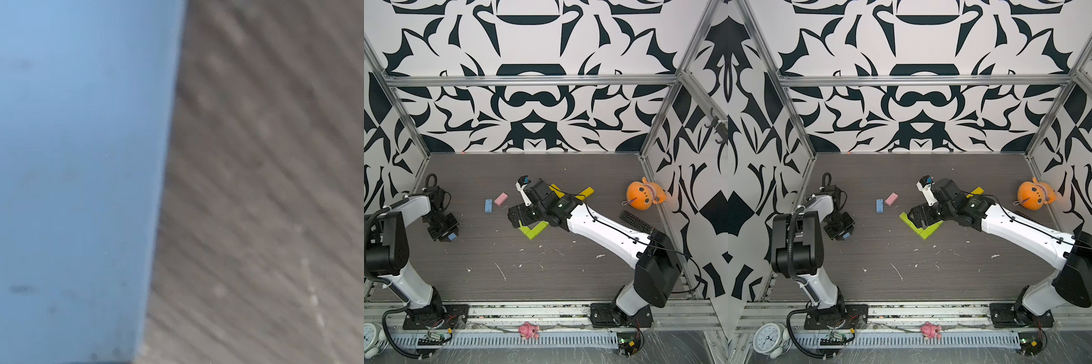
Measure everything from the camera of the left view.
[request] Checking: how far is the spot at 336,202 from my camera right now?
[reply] 8.1 cm
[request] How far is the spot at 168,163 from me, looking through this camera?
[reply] 6.8 cm
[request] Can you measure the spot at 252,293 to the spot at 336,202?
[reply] 1.9 cm
